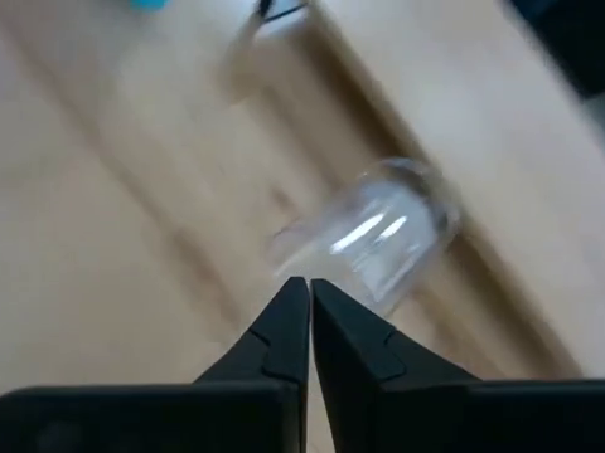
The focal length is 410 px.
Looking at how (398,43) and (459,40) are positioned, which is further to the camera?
(459,40)

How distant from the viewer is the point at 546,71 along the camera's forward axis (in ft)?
1.185

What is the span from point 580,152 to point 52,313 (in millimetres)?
398

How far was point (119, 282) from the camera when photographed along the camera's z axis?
19.5cm

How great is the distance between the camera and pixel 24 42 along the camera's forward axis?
20.2 centimetres

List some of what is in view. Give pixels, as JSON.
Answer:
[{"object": "clear cup", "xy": [368, 246]}]

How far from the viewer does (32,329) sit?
173 millimetres

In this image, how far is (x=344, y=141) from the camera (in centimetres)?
28.5

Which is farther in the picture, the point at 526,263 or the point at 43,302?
the point at 526,263

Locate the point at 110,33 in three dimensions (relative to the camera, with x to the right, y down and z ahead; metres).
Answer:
(-0.109, -0.110, 0.226)

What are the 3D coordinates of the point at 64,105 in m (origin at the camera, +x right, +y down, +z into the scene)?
(-0.123, -0.063, 0.204)

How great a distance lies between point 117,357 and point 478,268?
0.253 meters

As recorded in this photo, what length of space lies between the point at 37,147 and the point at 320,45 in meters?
0.201

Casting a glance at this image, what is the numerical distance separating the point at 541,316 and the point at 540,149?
5.12 inches

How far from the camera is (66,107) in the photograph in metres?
0.204

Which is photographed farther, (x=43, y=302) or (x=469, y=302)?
(x=469, y=302)

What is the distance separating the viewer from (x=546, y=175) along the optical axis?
0.318m

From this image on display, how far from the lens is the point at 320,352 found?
0.306 feet
